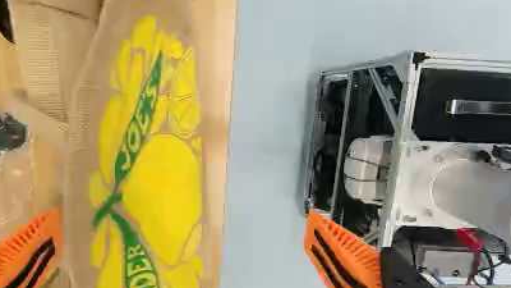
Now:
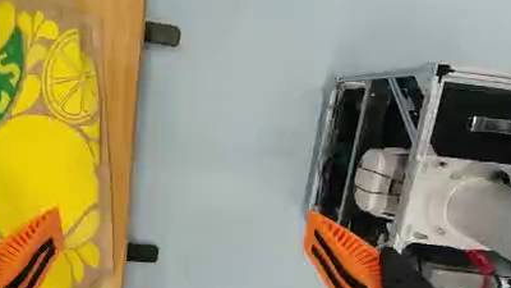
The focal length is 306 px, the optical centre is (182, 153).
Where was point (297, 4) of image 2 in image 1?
[325, 2]
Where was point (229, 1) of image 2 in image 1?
[258, 3]
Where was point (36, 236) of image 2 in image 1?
on the gripper
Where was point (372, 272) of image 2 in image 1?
on the gripper
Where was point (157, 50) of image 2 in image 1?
hidden
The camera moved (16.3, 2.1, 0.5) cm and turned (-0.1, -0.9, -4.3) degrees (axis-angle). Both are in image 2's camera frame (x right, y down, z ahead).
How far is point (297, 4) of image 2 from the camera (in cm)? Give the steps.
Same point in image 1: (325, 2)
Lens distortion: small
With the camera's turn undone = (325, 2) rotated by (0.1, 0.9, 4.3) degrees = (342, 12)
Shift in x = 342 - 297 = 45 px
Pixels from centre = 342 - 182 = 160 px
Depth = (focal length * move right - pixels from centre * move ahead) / shift = (306 * 16.3 - 160 * 0.5) / 45 = (4987.8 - 80) / 45 = 4907.8 / 45 = 109.1 cm
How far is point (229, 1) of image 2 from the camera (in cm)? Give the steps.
Same point in image 1: (258, 3)
Lens distortion: small
With the camera's turn undone = (258, 3) rotated by (0.1, 0.9, 4.3) degrees = (274, 8)
Shift in x = 274 - 229 = 45 px
Pixels from centre = 274 - 182 = 92 px
Depth = (focal length * move right - pixels from centre * move ahead) / shift = (306 * 16.3 - 92 * 0.5) / 45 = (4987.8 - 46) / 45 = 4941.8 / 45 = 109.8 cm
